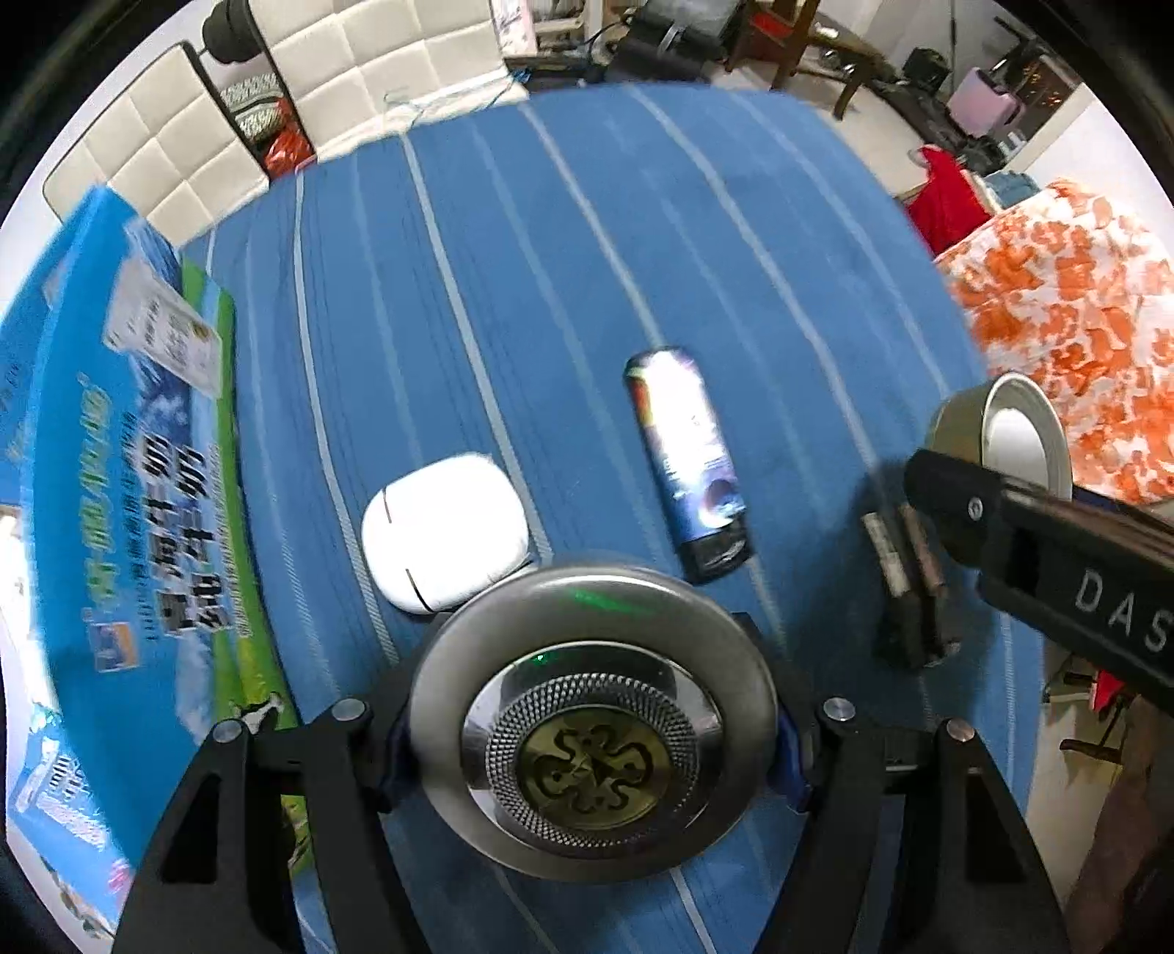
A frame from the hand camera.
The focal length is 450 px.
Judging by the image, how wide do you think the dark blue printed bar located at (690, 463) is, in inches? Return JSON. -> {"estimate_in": 1.2}
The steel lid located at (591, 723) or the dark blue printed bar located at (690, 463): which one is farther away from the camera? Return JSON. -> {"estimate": "dark blue printed bar"}
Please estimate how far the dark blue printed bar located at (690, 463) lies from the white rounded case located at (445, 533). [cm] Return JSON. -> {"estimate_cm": 9.0}
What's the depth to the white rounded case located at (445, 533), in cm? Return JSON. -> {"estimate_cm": 13.9}
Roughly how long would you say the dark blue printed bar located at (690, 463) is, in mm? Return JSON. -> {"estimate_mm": 92}
